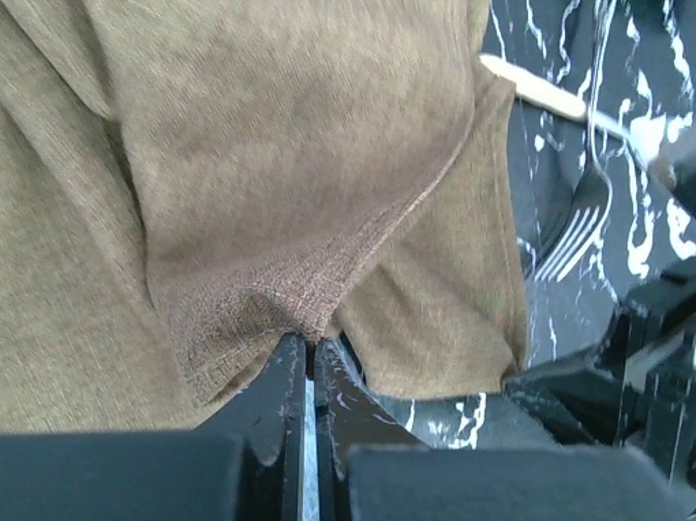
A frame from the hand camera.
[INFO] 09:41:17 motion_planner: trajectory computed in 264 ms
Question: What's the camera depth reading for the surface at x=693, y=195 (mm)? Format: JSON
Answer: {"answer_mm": 161}

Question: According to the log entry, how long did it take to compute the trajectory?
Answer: 264 ms

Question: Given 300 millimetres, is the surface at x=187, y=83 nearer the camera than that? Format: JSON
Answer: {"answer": true}

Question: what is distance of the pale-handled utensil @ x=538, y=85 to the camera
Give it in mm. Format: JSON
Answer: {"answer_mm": 300}

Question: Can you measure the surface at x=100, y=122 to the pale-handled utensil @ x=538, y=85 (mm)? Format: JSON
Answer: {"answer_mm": 227}

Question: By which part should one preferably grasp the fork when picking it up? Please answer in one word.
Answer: Handle

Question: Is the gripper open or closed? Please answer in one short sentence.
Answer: The gripper is closed.

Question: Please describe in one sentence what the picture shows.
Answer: A dark gripper holds the edge of a brown cloth above a dark, white-veined surface, with a fork and a pale-handled utensil lying nearby.

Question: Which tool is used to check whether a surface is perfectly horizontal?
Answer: A spirit level

